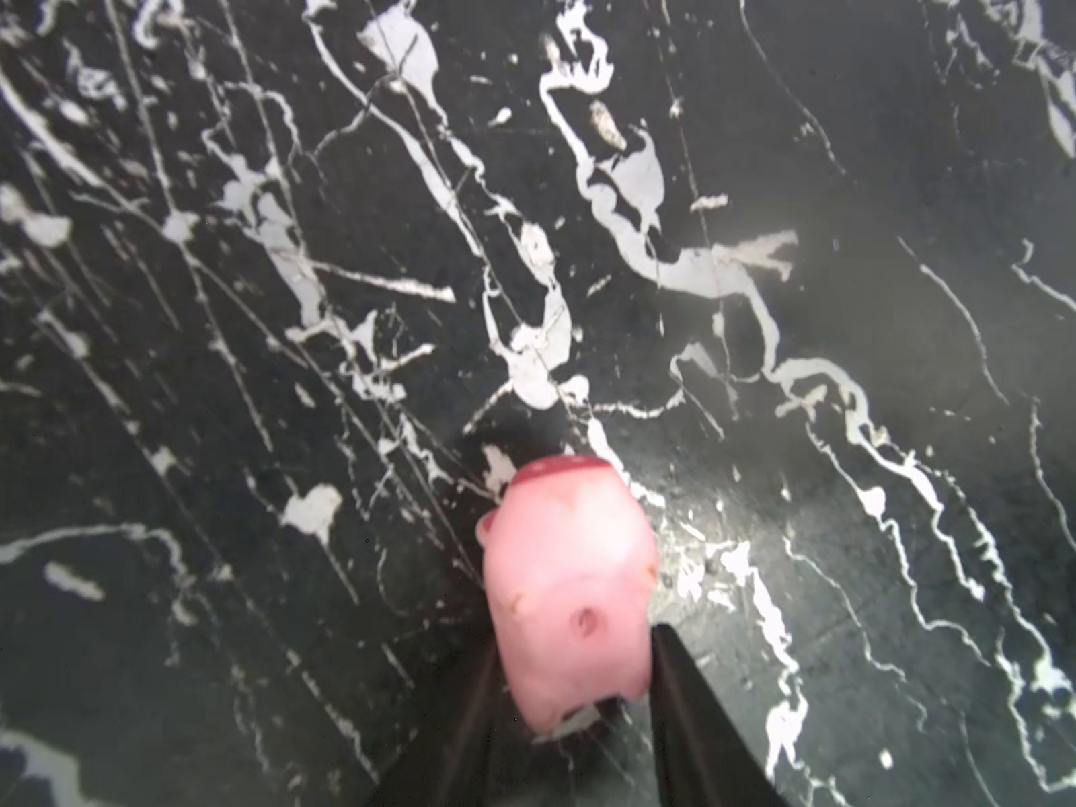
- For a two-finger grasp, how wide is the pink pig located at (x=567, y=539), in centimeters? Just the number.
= 3.0
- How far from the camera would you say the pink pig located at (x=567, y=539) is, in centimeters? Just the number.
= 7.6
